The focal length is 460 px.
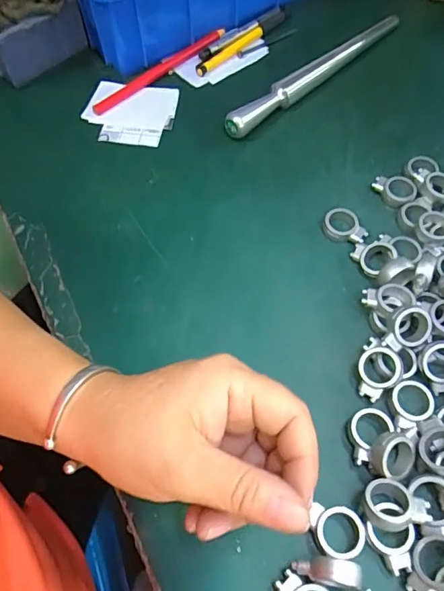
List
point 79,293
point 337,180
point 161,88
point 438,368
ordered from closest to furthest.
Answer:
point 438,368 → point 79,293 → point 337,180 → point 161,88

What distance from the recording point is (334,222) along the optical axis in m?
0.356

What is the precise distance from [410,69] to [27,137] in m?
0.377

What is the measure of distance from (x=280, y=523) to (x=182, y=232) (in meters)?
0.230

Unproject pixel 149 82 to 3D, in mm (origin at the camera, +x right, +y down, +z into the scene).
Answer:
(-69, -204, 442)

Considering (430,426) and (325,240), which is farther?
(325,240)

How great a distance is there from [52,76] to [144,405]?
15.56 inches

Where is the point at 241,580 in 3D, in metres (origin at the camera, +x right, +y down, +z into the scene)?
(0.010, 0.153, 0.247)

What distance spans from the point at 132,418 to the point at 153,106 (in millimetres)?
323

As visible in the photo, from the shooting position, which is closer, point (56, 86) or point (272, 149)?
point (272, 149)

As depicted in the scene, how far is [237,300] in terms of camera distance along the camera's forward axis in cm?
33.2

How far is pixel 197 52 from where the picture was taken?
1.494 feet

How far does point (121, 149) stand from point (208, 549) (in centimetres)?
32.0

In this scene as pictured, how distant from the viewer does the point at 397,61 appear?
1.525 ft

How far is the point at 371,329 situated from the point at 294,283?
2.50 inches

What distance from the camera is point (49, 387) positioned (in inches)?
8.55

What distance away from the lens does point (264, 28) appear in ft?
1.567

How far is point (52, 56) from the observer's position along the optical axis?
0.458 m

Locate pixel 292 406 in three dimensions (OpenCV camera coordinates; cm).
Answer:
(3.1, 4.8, 20.1)

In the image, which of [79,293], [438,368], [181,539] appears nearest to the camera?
[181,539]

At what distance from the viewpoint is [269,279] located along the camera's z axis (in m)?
0.342

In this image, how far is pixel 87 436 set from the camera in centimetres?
20.3

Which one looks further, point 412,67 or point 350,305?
point 412,67
